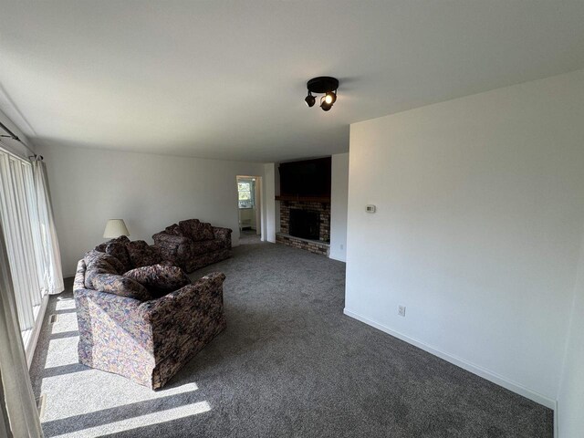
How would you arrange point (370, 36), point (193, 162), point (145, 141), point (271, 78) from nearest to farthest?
point (370, 36)
point (271, 78)
point (145, 141)
point (193, 162)

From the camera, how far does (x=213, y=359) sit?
2354 millimetres

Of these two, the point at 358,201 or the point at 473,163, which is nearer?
the point at 473,163

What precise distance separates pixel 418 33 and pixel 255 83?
1.07 m

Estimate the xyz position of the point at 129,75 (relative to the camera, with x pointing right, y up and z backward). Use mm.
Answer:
(-1113, 982, -1627)

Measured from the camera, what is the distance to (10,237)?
246cm

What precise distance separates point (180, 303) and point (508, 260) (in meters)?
2.85

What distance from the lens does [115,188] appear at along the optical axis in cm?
481

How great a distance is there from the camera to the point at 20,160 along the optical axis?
2.98 meters

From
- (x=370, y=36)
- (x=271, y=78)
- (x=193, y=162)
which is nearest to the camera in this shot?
(x=370, y=36)

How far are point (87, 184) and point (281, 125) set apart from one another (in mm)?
4103

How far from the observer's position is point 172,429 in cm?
166

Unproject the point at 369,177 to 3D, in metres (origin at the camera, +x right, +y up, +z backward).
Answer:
(0.92, 0.49, -2.84)

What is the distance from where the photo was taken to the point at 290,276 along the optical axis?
183 inches

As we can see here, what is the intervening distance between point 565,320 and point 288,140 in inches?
141

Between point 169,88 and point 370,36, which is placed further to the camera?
point 169,88

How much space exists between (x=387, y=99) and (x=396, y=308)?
2.20 metres

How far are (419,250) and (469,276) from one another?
0.47 metres

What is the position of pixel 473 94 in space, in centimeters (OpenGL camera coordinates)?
(154, 106, -203)

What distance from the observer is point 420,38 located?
1240 millimetres

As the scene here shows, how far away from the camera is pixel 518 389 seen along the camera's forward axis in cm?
197

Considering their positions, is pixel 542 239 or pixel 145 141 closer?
pixel 542 239

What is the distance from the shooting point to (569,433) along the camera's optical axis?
1.33 metres
